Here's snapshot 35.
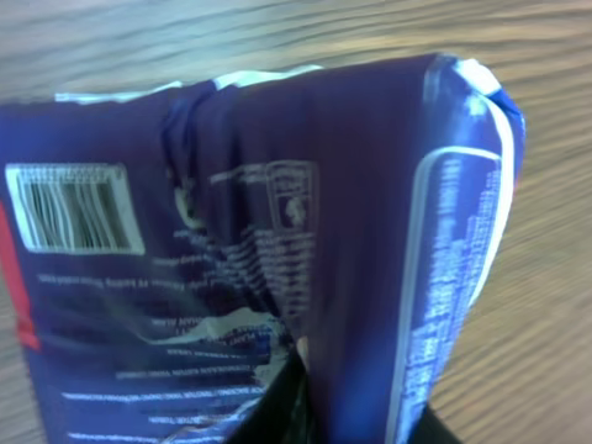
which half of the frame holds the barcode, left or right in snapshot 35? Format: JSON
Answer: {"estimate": "left"}
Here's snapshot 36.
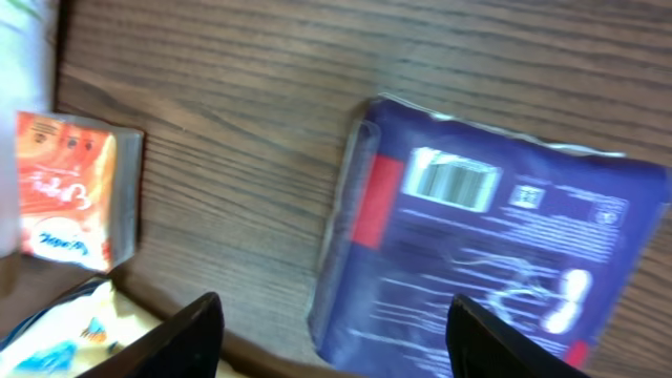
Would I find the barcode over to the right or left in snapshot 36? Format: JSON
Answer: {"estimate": "right"}
